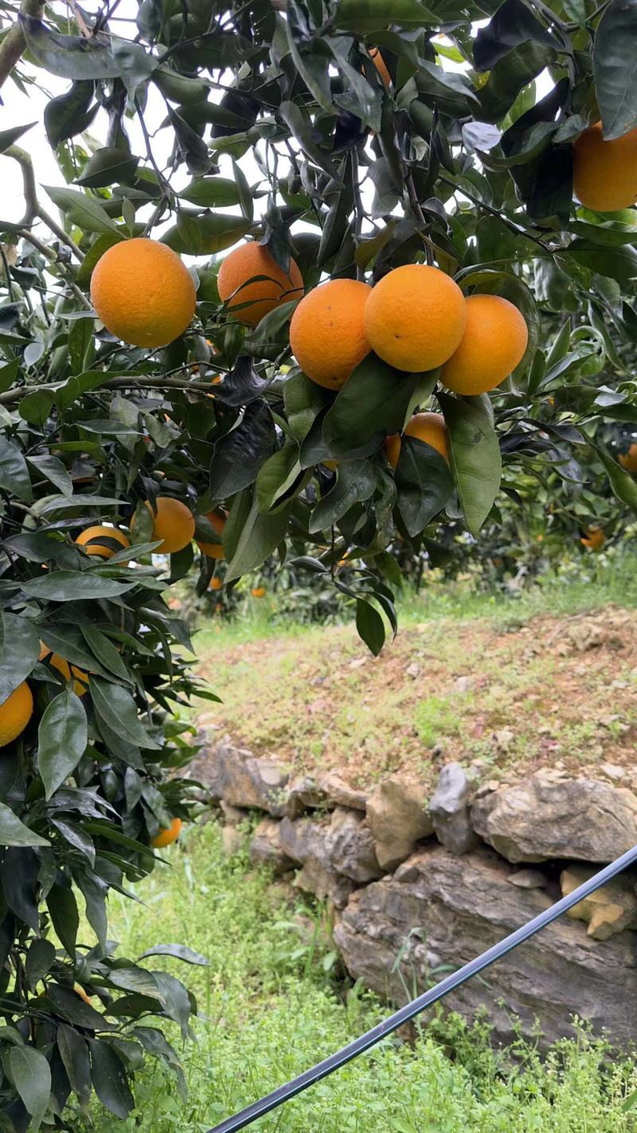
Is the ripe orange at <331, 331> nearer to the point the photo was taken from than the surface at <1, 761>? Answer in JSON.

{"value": true}

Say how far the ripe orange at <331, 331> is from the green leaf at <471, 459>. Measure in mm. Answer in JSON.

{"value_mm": 156}

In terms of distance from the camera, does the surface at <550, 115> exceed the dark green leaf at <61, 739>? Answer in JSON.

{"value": false}

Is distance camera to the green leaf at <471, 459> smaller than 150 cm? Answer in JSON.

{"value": true}

